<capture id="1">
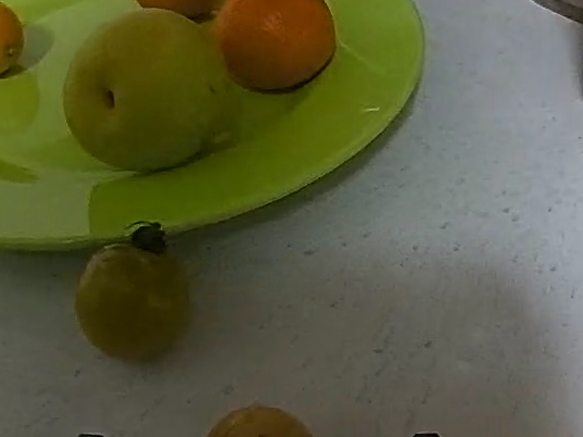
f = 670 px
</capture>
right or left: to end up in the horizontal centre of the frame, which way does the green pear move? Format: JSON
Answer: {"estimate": "right"}
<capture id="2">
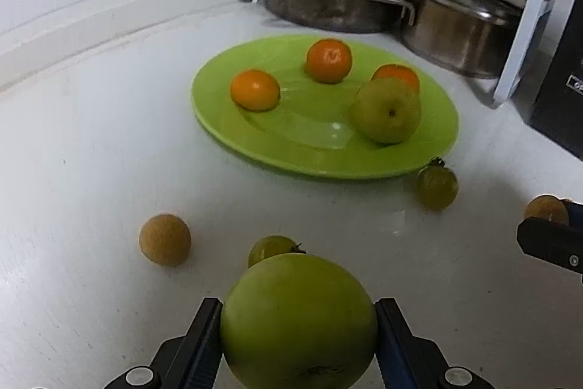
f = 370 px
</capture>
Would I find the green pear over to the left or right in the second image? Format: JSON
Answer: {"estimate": "right"}
